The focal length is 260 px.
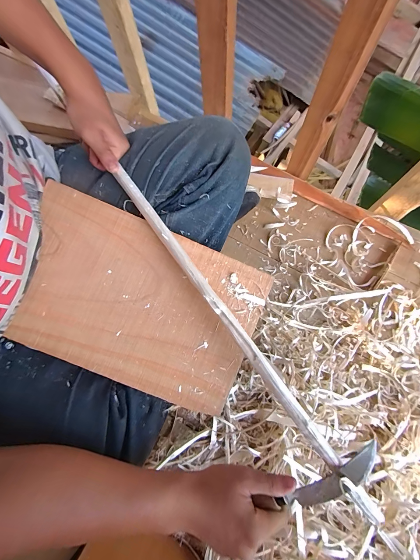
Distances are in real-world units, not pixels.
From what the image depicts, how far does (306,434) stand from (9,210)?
38.4cm

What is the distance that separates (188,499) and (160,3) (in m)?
2.425

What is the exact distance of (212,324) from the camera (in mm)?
347

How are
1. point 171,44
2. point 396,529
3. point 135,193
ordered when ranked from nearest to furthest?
point 135,193 < point 396,529 < point 171,44

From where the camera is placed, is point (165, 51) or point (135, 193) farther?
point (165, 51)

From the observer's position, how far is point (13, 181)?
280 mm

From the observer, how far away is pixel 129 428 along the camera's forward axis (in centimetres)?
32.4

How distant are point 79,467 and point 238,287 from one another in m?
0.263

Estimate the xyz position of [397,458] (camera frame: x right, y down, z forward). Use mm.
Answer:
(297, 283, 406)

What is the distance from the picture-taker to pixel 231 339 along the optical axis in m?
0.347

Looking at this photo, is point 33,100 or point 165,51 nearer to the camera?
point 33,100

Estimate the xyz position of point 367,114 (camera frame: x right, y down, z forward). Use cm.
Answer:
(43.1, -45.3, 70.6)

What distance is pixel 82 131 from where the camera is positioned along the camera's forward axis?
34.0 centimetres

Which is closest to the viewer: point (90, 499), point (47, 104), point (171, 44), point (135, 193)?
point (90, 499)

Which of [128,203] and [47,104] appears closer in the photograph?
[128,203]

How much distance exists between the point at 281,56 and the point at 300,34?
0.810ft

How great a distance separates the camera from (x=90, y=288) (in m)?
0.344

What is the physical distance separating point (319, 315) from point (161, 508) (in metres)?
0.394

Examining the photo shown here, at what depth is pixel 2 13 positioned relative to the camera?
30.1 centimetres

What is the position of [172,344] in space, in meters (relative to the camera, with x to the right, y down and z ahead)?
(-0.048, 0.084, 0.342)

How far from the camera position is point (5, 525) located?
0.220 m

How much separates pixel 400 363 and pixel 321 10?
7.950 ft

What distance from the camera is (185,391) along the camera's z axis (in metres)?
0.335
